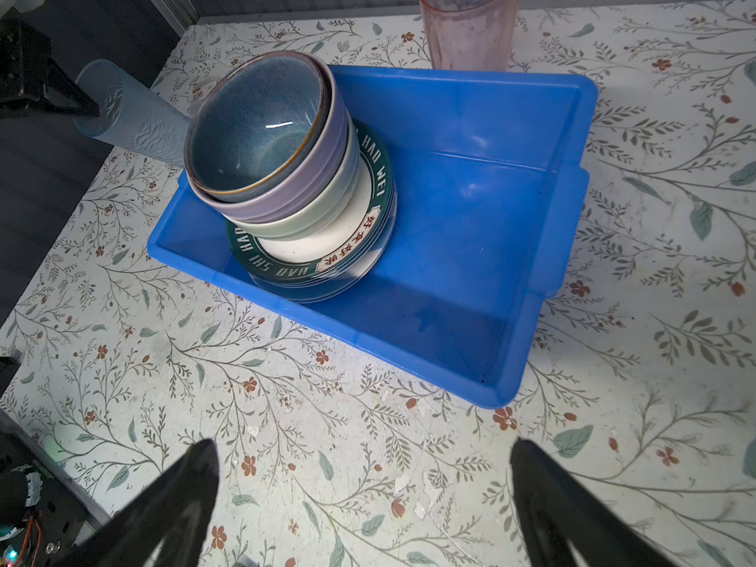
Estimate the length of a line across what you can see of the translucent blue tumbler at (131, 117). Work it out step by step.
Actual span ~ 8.0 cm
Endpoints: (120, 147), (144, 85)
Span in the image = sqrt((144 - 120)**2 + (147 - 85)**2) = 66 px
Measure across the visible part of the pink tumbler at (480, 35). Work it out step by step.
Actual span ~ 7.3 cm
Endpoints: (426, 35), (512, 35)
Span in the image = 512 - 426 = 86 px
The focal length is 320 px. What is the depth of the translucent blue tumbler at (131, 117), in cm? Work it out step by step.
Distance = focal length * actual span / span in the image = 320 * 8.0 / 66 = 38.8 cm
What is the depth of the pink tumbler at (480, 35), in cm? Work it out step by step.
Distance = focal length * actual span / span in the image = 320 * 7.3 / 86 = 27.2 cm
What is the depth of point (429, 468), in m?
0.274
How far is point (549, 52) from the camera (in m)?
0.375
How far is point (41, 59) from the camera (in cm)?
30.3
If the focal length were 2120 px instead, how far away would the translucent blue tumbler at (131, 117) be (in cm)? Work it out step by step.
Distance = focal length * actual span / span in the image = 2120 * 8.0 / 66 = 257.0 cm
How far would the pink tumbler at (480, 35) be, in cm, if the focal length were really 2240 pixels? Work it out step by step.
Distance = focal length * actual span / span in the image = 2240 * 7.3 / 86 = 190.1 cm
